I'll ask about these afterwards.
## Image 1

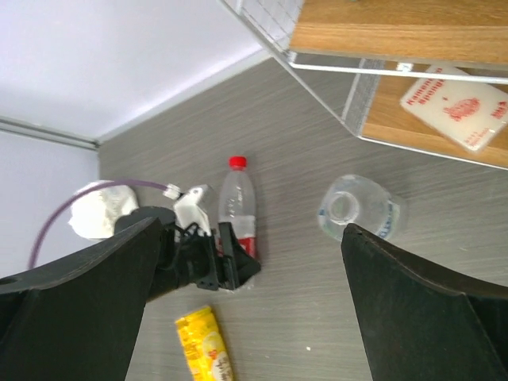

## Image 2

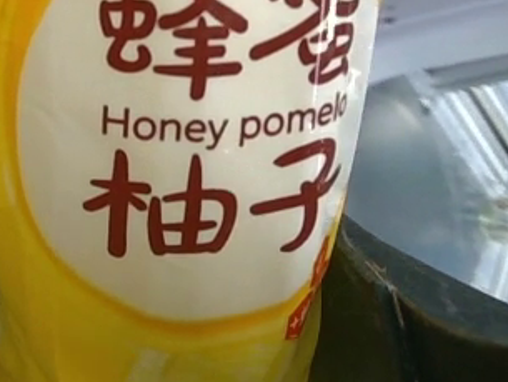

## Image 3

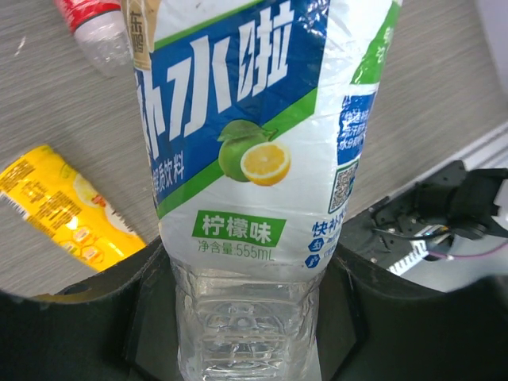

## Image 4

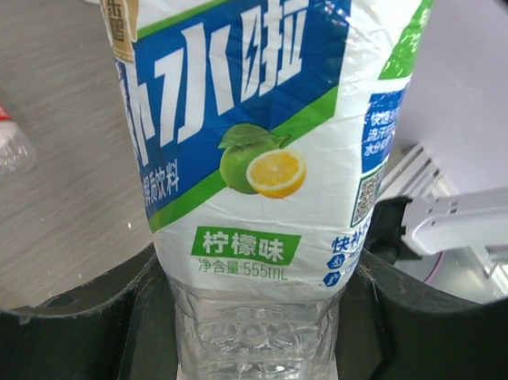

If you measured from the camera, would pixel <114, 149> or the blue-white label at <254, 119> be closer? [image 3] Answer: the blue-white label at <254, 119>
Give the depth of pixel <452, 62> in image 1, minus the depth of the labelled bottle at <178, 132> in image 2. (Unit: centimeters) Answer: 11.4cm
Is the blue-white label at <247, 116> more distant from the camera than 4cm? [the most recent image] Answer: yes
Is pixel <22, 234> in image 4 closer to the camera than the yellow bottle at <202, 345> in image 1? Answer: yes
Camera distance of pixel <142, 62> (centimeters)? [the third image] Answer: ~6.9cm
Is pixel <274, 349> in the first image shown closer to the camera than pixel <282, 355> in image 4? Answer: no
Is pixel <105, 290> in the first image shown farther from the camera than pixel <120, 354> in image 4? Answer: yes
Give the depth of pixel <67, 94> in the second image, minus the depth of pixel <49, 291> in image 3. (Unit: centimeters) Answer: -27.6cm
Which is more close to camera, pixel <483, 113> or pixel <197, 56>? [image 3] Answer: pixel <197, 56>
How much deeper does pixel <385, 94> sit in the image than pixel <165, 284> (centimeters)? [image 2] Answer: ~73.8cm
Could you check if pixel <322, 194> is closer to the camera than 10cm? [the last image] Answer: yes
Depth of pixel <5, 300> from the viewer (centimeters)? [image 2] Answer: ~9.6cm
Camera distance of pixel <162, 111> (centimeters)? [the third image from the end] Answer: ~8.0cm
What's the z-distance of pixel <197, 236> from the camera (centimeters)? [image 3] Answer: ~8.4cm
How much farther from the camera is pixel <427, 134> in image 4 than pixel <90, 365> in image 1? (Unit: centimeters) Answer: 64.2cm
